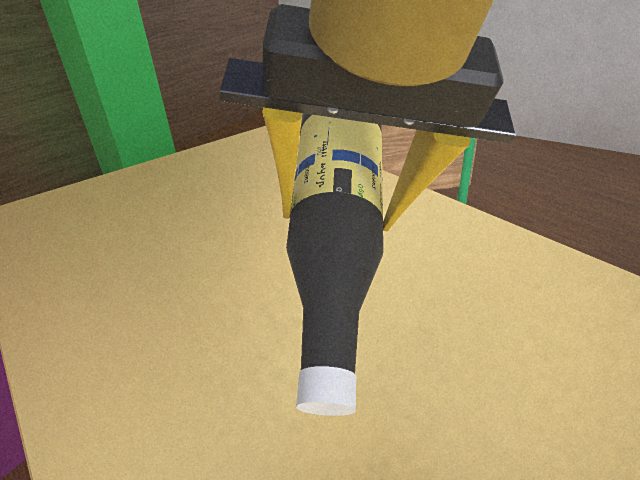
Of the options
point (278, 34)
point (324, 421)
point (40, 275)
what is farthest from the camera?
point (40, 275)

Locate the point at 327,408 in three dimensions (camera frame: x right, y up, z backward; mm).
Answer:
(4, -84, -217)

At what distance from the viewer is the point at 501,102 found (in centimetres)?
20.7

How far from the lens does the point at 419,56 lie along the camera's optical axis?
0.14 meters

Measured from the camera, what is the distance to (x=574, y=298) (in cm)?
50.1

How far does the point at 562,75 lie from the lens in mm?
2647

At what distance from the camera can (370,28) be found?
0.14m

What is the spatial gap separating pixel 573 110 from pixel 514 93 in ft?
1.21

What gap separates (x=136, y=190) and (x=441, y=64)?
75.3 cm

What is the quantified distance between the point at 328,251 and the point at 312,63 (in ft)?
0.34

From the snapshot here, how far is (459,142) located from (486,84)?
31mm

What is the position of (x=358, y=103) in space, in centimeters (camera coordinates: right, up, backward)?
(1.6, 5.7, -18.2)

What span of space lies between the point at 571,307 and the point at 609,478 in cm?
19.8

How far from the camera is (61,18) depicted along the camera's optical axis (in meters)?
1.98

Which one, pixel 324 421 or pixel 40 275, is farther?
pixel 40 275

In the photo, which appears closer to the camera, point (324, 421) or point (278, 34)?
point (278, 34)

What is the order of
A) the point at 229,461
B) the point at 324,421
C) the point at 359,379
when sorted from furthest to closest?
the point at 359,379, the point at 324,421, the point at 229,461

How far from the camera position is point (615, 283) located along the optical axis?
518mm

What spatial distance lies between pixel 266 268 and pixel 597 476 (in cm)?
40.3

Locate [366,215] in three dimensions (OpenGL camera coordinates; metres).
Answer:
(0.027, 0.014, -0.255)

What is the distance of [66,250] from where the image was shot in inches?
25.40

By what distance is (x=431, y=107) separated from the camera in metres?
0.18
